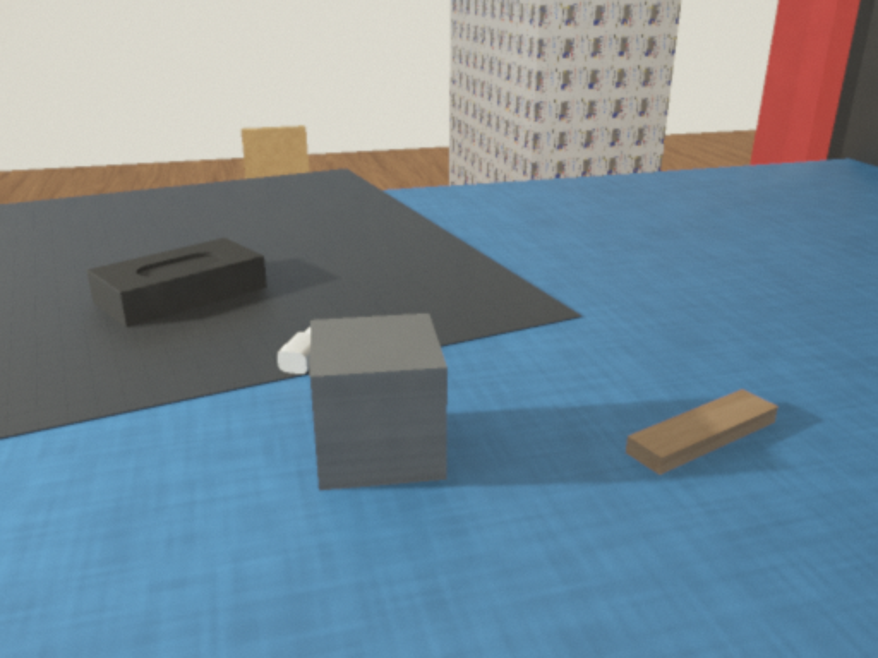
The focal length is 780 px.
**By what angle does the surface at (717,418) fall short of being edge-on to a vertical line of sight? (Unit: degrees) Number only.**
90

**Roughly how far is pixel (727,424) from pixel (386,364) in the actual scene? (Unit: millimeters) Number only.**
148

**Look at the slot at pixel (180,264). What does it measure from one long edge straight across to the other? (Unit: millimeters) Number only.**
24

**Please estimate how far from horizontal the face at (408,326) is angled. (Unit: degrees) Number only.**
0

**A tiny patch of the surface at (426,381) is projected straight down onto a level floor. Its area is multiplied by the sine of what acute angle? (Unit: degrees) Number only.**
0

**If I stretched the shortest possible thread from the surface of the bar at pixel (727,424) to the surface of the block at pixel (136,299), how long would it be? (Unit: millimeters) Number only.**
257

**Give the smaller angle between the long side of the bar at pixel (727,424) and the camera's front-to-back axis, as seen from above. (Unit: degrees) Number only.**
57

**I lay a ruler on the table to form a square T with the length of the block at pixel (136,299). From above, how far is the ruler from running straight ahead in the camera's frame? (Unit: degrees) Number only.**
43

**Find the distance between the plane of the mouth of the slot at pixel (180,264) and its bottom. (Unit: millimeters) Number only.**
3

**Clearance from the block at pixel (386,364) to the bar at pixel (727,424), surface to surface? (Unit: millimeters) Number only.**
76

